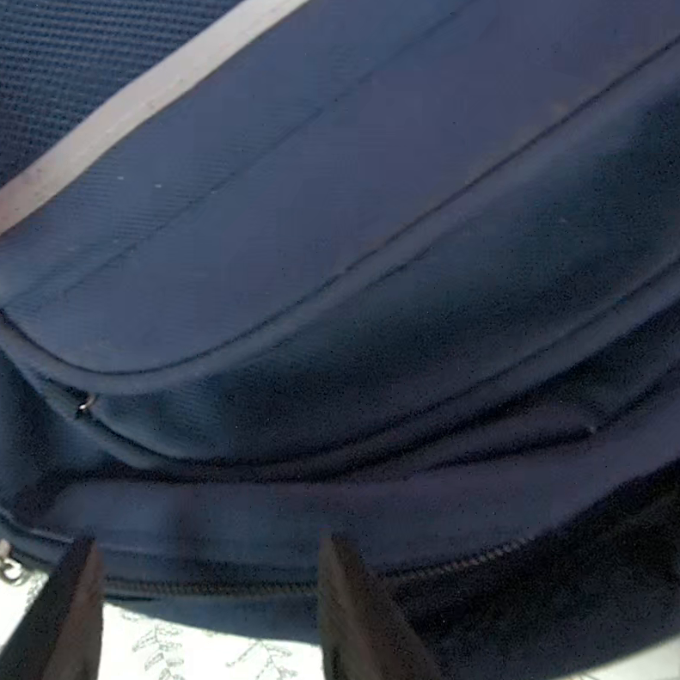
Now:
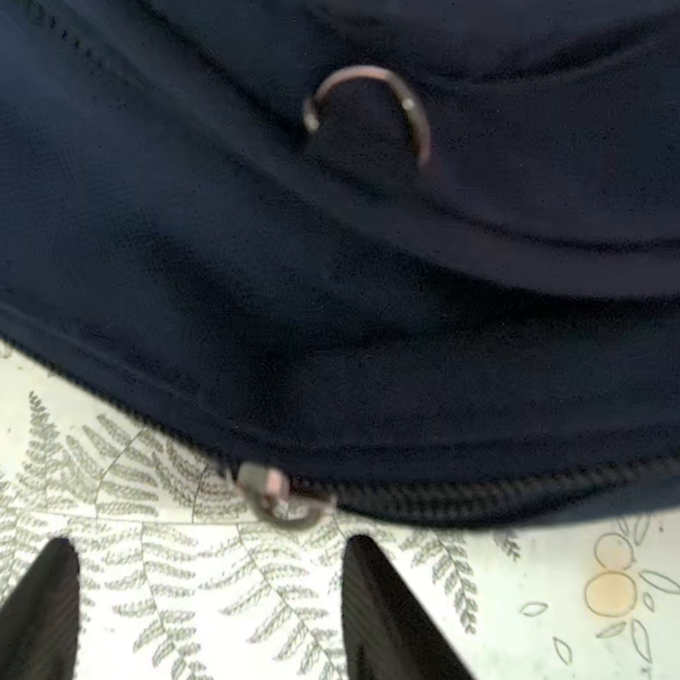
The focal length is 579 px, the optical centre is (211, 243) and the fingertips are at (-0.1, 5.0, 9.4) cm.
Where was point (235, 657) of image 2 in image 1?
[210, 678]
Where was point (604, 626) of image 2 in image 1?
out of view
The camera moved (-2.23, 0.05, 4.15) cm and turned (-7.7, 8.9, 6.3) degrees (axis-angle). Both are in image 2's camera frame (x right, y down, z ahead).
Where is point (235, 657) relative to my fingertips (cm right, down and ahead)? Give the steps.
Match in image 1: (210, 678)
Lens distortion: small
Corrected for the turn = (210, 678) rotated by (7.7, -8.9, -6.3) degrees = (164, 571)
Disparity in y = 571 - 657 = -86 px
Pixels from centre = 571 - 243 = 328 px
Depth = (focal length × move down - pixels from centre × move ahead) / disparity = (579 × 0.05 - 328 × 4.15) / (-86) = (28.95 - 1361.2) / (-86) = -1332.25 / (-86) = 15.5 cm
Right of the camera ≈ 0.6 cm
Down from the camera ≈ 10.4 cm
Offset = (right, down, depth) - fingertips = (0.6, 10.4, 15.5) - (-0.1, 5.0, 9.4) = (0.7, 5.4, 6.1) cm
Between the fingers? no
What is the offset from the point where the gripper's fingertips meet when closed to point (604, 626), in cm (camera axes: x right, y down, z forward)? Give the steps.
Match in image 1: out of view, so can't triangulate
Estimated depth ≈ 14.5 cm
Right of the camera ≈ 9.9 cm
Down from the camera ≈ 9.0 cm
Offset = (right, down, depth) - fingertips = (9.9, 9.0, 14.5) - (-0.1, 5.0, 9.4) = (10.0, 4.0, 5.1) cm
Between the fingers? no
